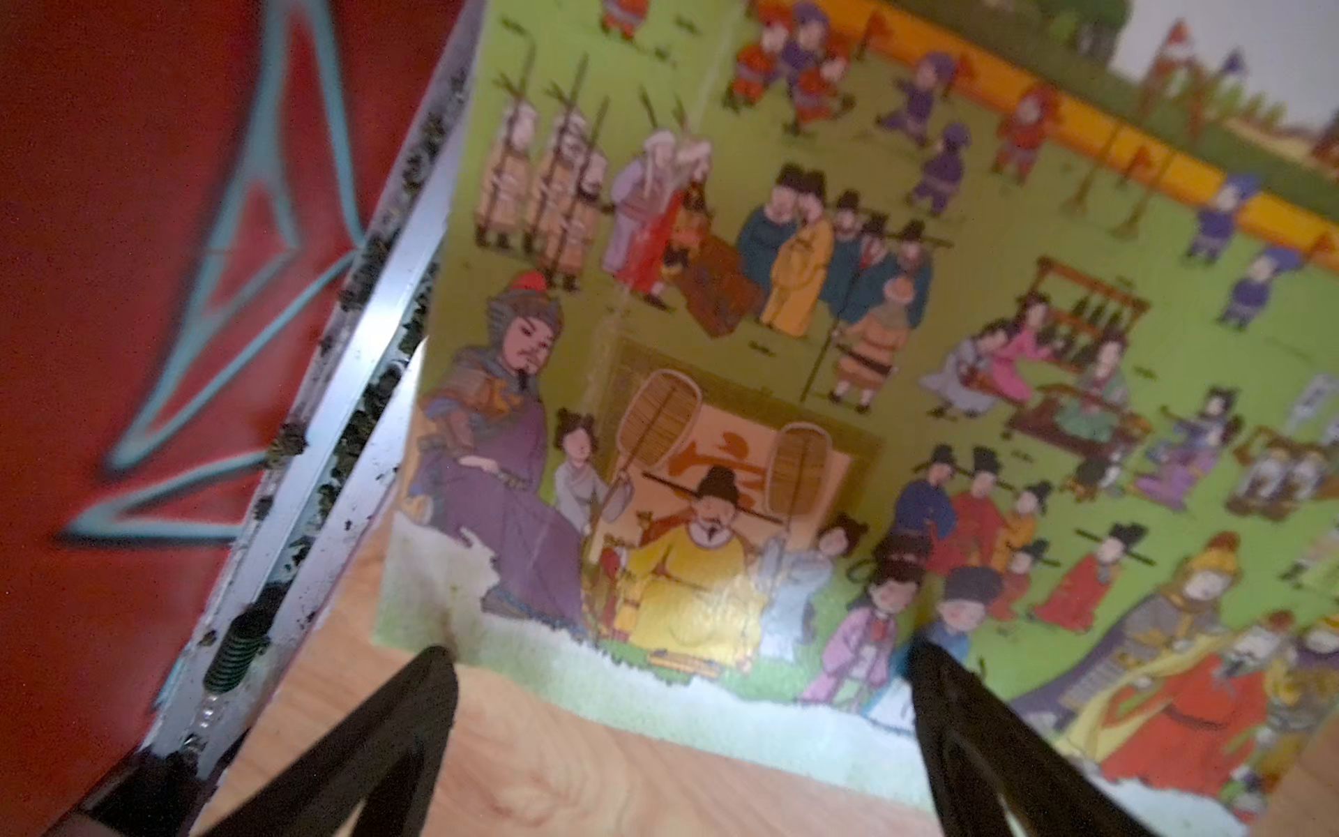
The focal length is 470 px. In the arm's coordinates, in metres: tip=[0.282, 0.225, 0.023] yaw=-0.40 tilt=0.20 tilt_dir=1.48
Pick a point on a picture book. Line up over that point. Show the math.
Picture book: pixel (797, 326)
Going straight down, the gripper lands at: (676, 662)
Gap right in the picture ≈ 0.020 m
Gap up in the picture ≈ 0.065 m
Picture right, in the arm's axes = (cos(yaw), sin(yaw)) = (cos(-0.40), sin(-0.40)) = (0.921, -0.389)
Picture up, in the arm's axes = (-sin(yaw), cos(yaw)) = (0.389, 0.921)
Move = gap right * picture right + gap up * picture up = 0.020 * (0.921, -0.389) + 0.065 * (0.389, 0.921) = (0.044, 0.052) m
Goal = tip + move = (0.282, 0.225) + (0.044, 0.052) = (0.326, 0.277) m
Distance to move = sqrt(0.044^2 + 0.052^2) = 0.068 m
Already lined up (within 0.02 m)? 0.068 >= 0.02, so no
